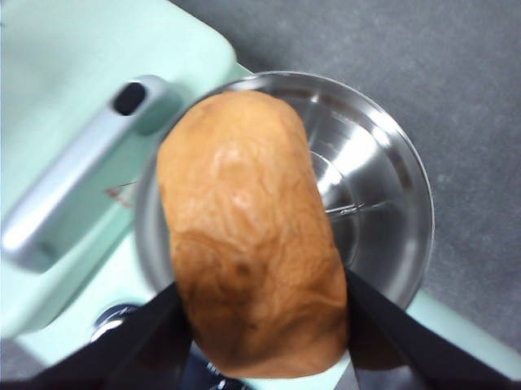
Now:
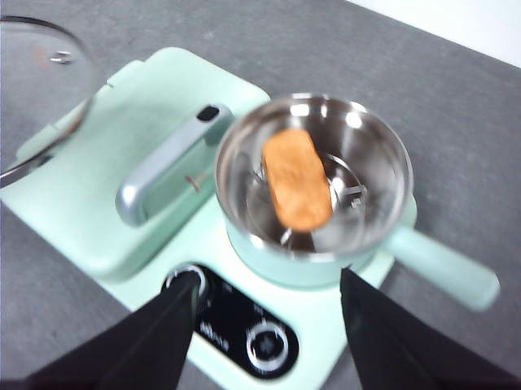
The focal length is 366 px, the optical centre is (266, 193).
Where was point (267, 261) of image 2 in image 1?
hidden
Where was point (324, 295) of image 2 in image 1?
hidden
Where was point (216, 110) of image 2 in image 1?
[144, 91]
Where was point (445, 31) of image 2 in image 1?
out of view
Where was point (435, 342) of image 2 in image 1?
on the gripper
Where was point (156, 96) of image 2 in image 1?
[60, 46]
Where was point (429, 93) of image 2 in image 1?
[458, 21]
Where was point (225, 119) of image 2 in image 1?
[158, 105]
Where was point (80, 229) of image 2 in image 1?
out of view
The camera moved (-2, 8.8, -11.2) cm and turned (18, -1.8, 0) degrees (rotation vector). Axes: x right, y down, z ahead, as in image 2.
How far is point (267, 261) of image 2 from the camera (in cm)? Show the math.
Match in image 1: hidden, so can't triangulate
Depth ≈ 28.2 cm
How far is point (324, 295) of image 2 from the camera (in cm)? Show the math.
Match in image 1: hidden, so can't triangulate
Depth ≈ 32.4 cm
